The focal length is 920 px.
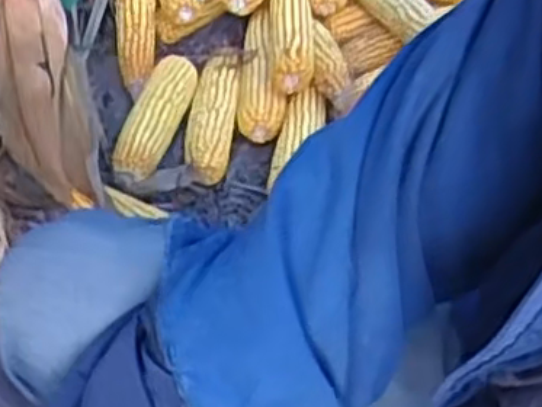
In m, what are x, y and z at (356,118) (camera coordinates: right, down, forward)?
(0.036, -0.036, 0.400)

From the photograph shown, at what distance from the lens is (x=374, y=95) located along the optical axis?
401mm

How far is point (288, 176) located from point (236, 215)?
70.9 centimetres

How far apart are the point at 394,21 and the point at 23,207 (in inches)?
21.23

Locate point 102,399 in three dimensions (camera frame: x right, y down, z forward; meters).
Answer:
(-0.081, 0.094, 0.433)

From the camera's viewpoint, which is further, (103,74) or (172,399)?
(103,74)

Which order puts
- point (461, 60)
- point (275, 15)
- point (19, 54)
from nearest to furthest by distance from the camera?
1. point (461, 60)
2. point (19, 54)
3. point (275, 15)

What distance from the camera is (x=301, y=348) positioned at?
1.315 ft

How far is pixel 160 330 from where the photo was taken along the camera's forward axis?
0.429 meters

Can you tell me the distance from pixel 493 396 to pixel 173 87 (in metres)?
0.896

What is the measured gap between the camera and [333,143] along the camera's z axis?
1.323 ft

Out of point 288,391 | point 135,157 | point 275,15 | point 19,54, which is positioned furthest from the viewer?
point 275,15

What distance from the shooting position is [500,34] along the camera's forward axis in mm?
343

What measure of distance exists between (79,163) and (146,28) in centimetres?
31.4

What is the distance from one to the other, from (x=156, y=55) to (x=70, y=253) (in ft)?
2.665

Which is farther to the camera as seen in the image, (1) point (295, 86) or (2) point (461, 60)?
(1) point (295, 86)

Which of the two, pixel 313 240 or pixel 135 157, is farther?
pixel 135 157

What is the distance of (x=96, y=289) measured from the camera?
469 mm

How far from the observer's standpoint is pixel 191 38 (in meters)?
1.266

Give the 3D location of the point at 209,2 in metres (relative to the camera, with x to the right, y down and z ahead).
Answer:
(-0.082, -0.268, 1.248)

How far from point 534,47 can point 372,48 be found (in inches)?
36.15

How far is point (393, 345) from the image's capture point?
16.39 inches

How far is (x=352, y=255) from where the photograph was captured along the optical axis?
1.311 feet
